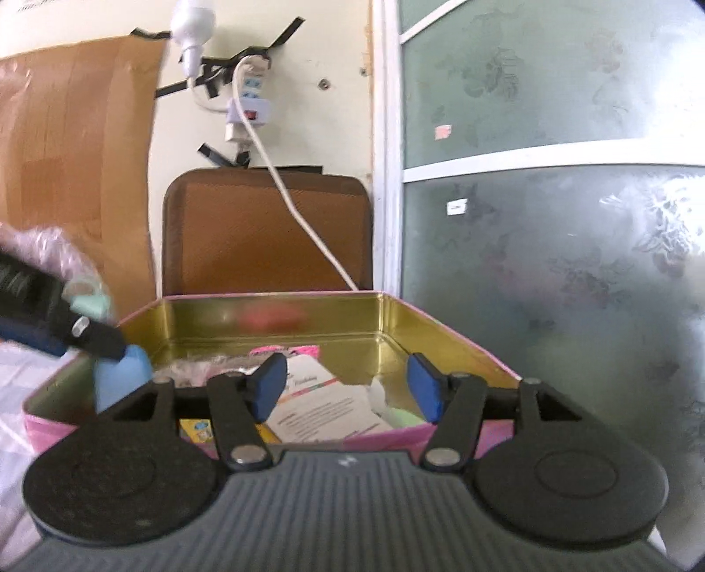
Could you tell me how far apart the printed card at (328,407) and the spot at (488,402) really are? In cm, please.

13.6

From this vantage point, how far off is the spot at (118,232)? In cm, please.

44.6

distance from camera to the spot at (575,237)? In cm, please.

26.2

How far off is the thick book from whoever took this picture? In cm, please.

not found

